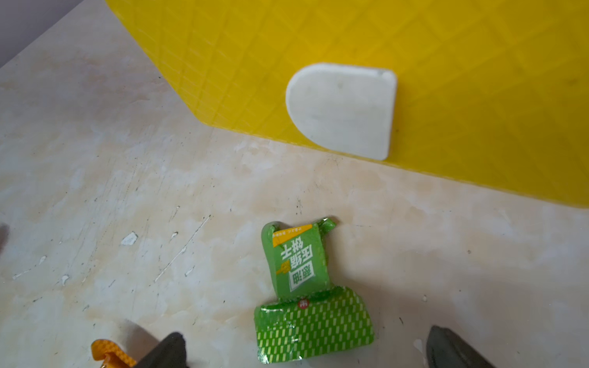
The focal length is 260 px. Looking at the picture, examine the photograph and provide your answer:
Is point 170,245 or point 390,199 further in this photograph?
point 170,245

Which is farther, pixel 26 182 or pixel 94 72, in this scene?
pixel 94 72

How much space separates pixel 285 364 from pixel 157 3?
6.72 inches

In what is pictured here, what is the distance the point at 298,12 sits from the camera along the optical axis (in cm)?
7.5

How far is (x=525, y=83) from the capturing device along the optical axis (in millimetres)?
63

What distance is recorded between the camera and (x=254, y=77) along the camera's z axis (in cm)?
10.4

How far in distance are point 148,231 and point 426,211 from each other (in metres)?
0.217

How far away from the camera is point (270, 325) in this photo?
0.153 meters

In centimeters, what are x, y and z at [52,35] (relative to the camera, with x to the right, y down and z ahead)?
(-40.8, -23.3, 47.7)

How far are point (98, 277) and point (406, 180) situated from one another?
0.247m

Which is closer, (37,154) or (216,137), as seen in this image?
(216,137)

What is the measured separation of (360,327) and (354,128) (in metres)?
0.107

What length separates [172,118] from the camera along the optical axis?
291 mm

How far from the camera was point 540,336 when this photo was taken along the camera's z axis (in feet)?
0.423

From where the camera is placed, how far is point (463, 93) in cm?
7.2

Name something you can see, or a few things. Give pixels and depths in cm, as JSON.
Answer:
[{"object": "orange packet", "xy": [107, 365], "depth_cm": 15.6}, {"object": "green packet", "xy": [305, 294], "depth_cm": 15.0}]

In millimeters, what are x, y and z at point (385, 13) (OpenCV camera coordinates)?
(23, -39, 65)

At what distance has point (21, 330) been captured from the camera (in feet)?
0.660
